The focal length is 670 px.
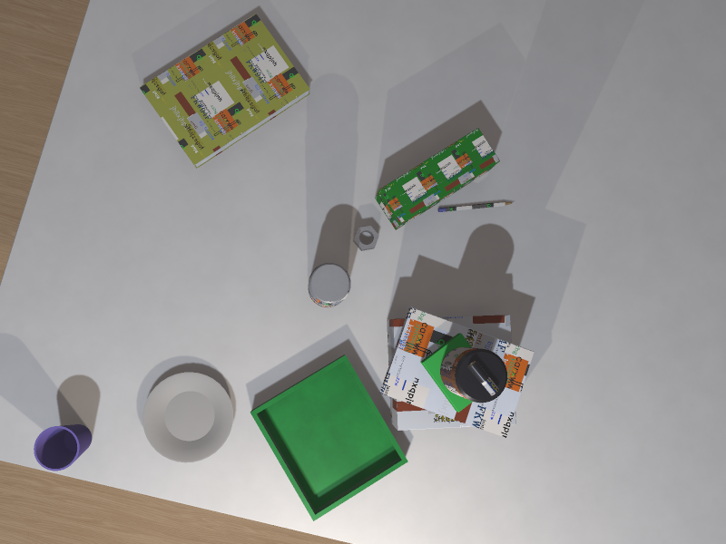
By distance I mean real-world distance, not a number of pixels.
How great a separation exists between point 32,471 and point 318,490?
968 mm

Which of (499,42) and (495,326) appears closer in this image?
(495,326)

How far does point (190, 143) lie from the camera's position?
1.129 metres

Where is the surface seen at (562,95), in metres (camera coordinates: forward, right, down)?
(1.219, 0.364, -0.322)

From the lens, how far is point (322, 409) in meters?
1.131

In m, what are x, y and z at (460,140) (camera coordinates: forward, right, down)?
(1.119, 0.163, -0.221)

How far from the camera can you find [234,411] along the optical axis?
1.121m

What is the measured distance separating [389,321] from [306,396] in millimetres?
191

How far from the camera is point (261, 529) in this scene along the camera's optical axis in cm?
173.0

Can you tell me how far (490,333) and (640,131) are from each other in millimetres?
491

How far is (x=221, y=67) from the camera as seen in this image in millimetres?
1145

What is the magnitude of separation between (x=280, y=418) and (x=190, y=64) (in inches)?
24.46

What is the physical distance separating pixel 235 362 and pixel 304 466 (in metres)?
0.210

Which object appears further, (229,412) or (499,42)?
(499,42)

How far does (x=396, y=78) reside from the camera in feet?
3.923

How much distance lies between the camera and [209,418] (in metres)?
1.113

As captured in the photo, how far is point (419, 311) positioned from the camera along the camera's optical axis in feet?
3.446

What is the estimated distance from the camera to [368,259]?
1163 millimetres

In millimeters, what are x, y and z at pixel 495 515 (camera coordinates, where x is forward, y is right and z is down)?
(1142, 226, 417)

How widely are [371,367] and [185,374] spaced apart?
1.020 feet
